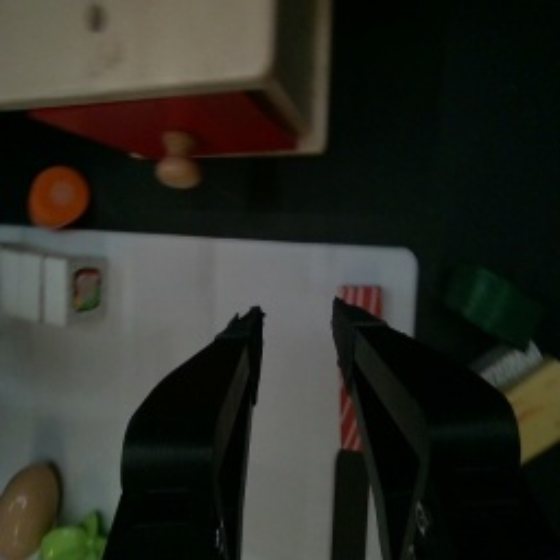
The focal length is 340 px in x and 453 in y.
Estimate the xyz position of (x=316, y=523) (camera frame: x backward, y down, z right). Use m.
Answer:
(-0.212, 0.113, 0.023)

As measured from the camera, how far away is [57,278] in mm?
232

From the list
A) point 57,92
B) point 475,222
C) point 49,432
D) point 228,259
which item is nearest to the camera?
point 57,92

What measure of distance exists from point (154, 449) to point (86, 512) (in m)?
0.26

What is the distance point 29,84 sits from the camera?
5.60 inches

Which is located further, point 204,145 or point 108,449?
point 108,449

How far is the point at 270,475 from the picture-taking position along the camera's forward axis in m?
0.22

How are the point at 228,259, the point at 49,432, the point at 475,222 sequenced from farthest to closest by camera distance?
the point at 49,432 → the point at 228,259 → the point at 475,222

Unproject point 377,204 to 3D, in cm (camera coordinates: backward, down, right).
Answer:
(-19.7, -3.3, 5.6)

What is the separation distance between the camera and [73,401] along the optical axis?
10.65 inches

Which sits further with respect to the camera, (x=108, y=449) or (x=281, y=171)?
(x=108, y=449)

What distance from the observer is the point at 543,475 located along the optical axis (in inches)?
7.09

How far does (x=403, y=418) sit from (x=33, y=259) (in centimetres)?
25.2

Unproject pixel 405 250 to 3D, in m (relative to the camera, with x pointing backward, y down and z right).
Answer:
(-0.192, -0.013, 0.071)

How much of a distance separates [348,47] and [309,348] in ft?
0.44

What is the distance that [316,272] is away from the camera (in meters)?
0.20

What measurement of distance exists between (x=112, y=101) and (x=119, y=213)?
0.12m

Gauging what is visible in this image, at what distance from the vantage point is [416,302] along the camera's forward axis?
19.2 cm

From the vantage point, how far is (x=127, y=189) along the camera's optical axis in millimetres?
249

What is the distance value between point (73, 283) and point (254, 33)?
0.20m

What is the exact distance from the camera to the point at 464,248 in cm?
18.5

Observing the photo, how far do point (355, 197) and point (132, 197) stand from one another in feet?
0.52
